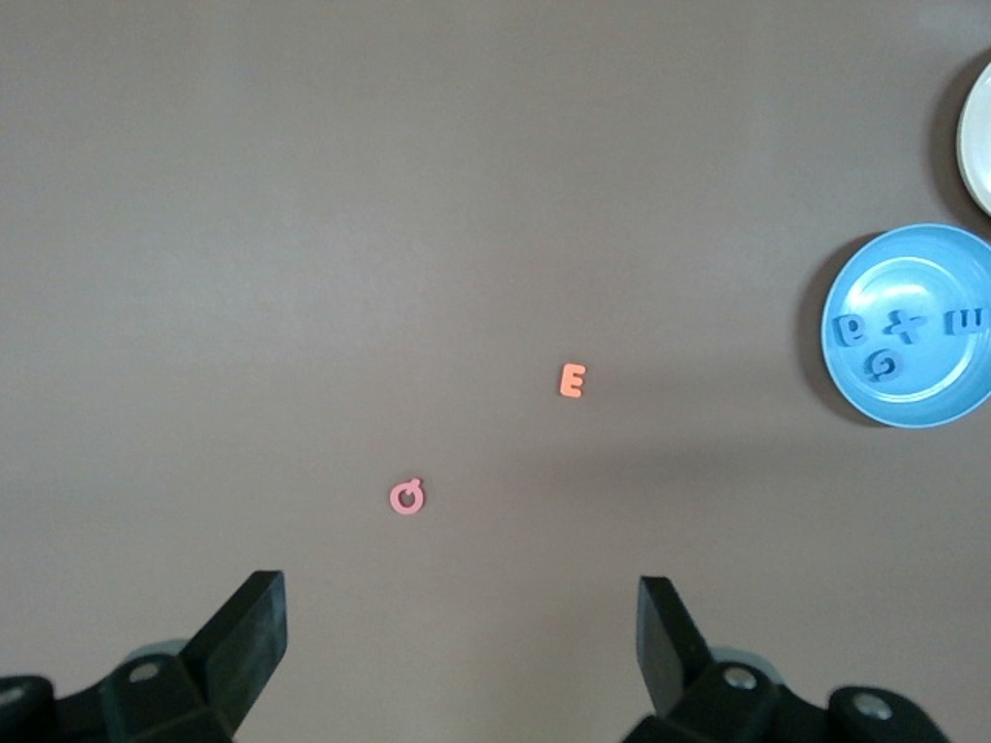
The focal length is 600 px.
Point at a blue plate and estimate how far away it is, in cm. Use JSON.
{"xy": [906, 316], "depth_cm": 59.7}
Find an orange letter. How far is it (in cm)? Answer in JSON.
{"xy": [573, 372], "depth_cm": 59.2}
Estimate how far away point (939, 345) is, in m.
0.601
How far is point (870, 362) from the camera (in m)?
0.600
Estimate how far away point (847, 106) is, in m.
0.584
